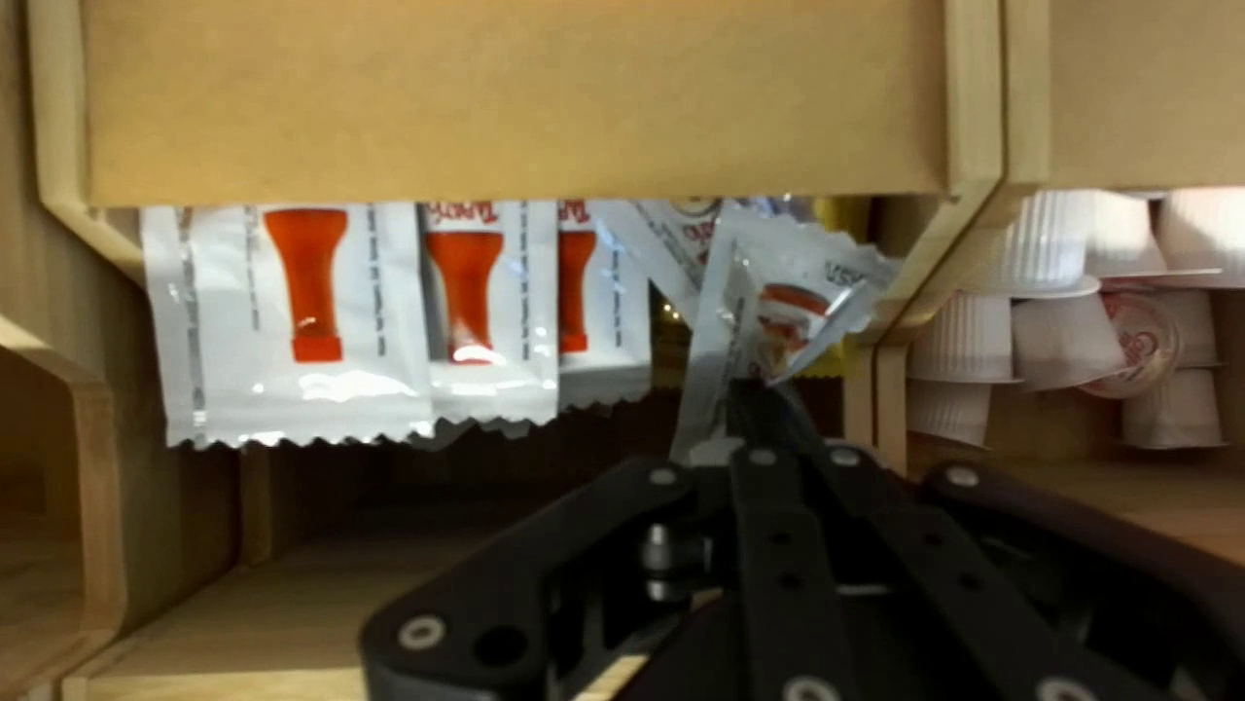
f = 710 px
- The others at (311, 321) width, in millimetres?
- Maybe 51mm.
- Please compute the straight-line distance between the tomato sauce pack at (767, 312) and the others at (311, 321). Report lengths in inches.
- It's about 3.4in.
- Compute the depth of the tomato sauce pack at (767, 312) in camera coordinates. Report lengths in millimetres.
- 144mm from the camera.
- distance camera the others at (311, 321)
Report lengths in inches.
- Looks like 5.1in.
